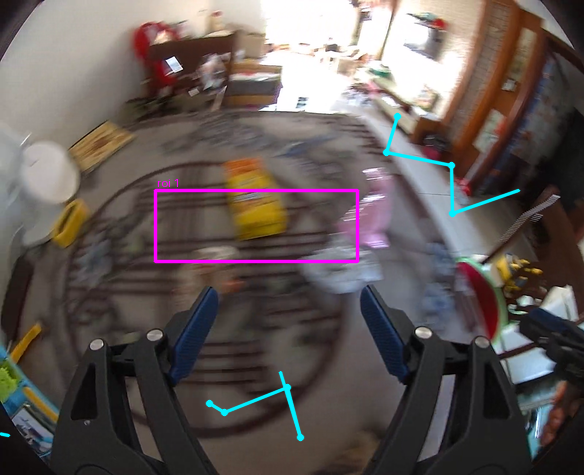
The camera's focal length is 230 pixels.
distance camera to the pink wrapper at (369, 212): 318mm
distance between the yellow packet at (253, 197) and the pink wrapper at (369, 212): 169mm
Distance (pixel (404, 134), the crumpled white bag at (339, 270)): 2796mm
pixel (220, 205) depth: 336mm
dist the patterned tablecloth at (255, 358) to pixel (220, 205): 226mm
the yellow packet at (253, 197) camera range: 303mm
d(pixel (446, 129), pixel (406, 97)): 767mm
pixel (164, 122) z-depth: 485mm
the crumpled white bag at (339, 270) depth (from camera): 248mm
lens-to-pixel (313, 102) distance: 2486mm
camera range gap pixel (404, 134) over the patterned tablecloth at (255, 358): 2144mm
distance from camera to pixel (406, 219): 373mm
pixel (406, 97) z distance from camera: 2319mm
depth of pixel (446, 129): 1939mm
